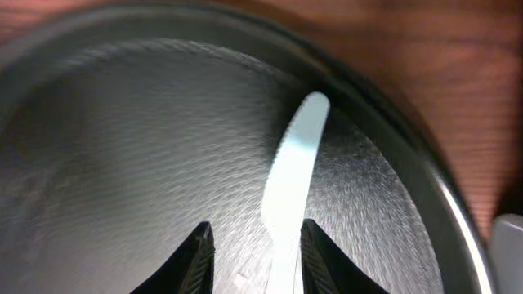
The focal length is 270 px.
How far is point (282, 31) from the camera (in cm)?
13.6
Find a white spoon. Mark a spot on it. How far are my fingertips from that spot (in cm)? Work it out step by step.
Where the fingertips would meet: pixel (258, 243), depth ≈ 9.5 cm
White spoon: pixel (291, 163), depth ≈ 13.5 cm
Ahead = object depth − fingertip depth = 13.5 − 9.5 = 4.0 cm
Right of the fingertips ≈ 1.7 cm
Down from the fingertips ≈ -2.6 cm
Straight-line distance = √(ahead² + right² + down²) = √(4.0² + 1.7² + (-2.6)²) = 5.1 cm
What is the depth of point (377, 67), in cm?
13.1
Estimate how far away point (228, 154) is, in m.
0.147
